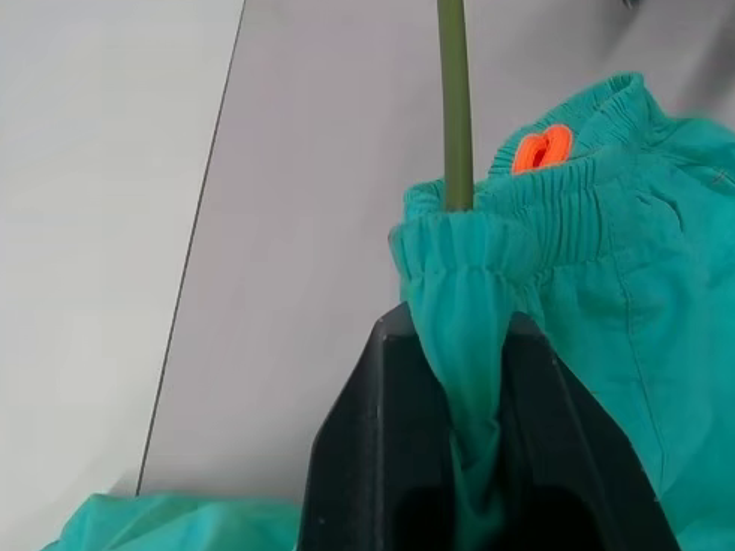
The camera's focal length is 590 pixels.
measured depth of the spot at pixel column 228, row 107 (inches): 13.6
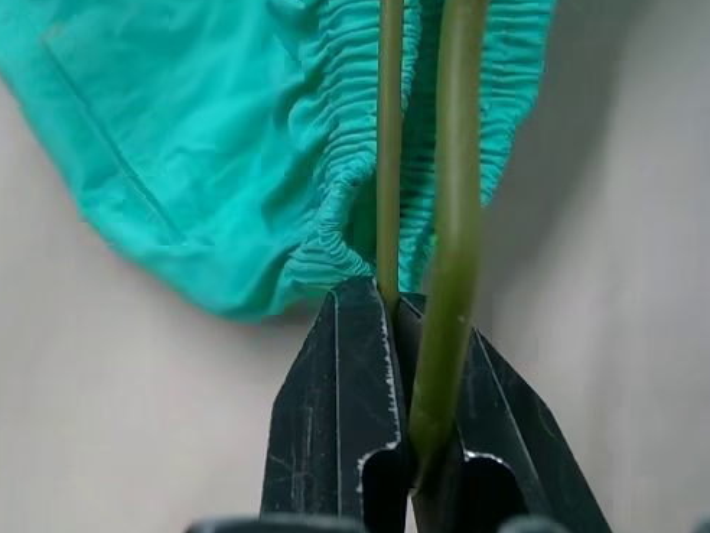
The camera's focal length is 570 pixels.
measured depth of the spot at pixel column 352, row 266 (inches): 4.4
